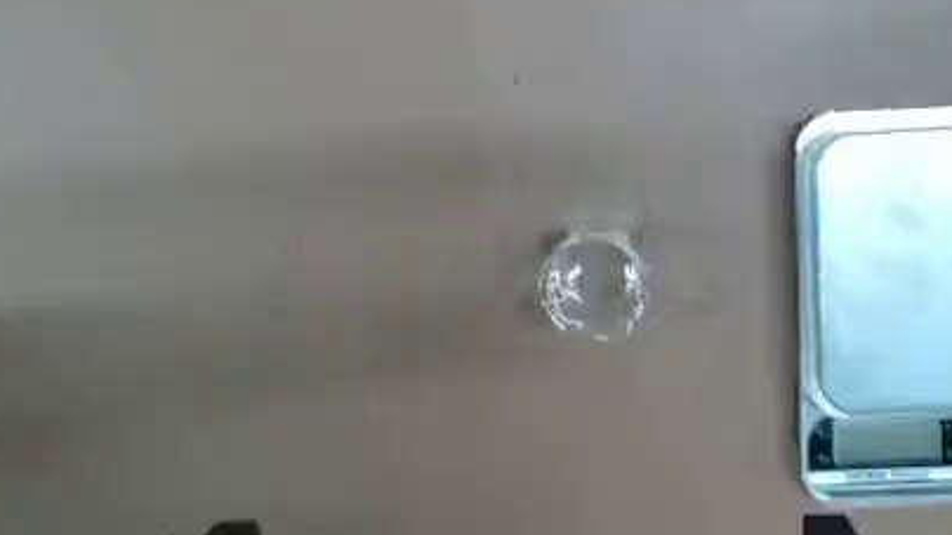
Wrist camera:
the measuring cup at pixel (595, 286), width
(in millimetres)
57mm.
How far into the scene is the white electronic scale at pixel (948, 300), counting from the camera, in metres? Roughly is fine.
0.44m.
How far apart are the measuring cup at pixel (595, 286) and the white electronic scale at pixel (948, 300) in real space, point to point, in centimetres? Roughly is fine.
18cm.
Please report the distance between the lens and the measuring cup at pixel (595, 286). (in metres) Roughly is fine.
0.48m.
